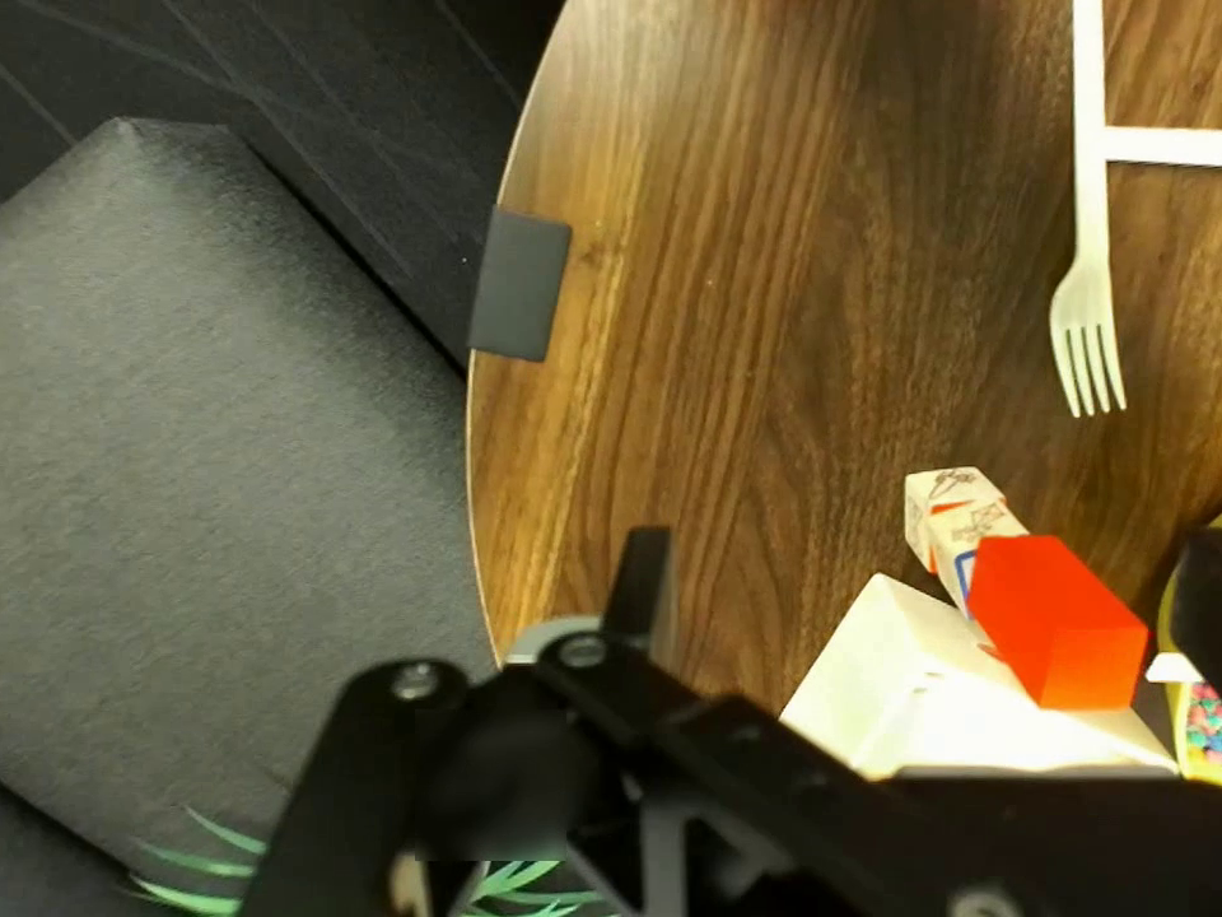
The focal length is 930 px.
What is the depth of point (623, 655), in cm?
11.4
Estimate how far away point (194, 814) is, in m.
1.10
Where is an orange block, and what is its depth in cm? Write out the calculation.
Position in the image: (1066, 632)
Edge pixels: (978, 551), (1130, 704)
Size in the image = sqrt((1130 - 978)**2 + (704 - 551)**2) = 216 px
Real size ~ 6.7 cm
Distance from the camera = focal length * real size / size in the image = 930 * 6.7 / 216 = 28.8 cm
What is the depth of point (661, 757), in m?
0.09
